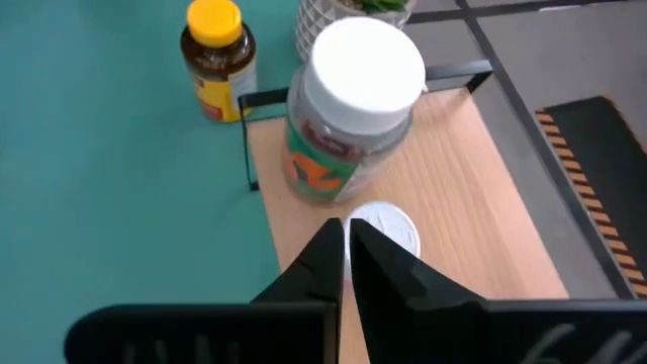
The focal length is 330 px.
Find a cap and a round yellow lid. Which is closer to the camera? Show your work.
Cap: pixel (365, 69), depth ≈ 13.6 cm
Round yellow lid: pixel (214, 20), depth ≈ 29.1 cm
Comparison: 13.6 < 29.1
Answer: cap
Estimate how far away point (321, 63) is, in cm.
13.4
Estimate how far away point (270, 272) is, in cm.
35.1
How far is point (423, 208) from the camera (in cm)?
24.1
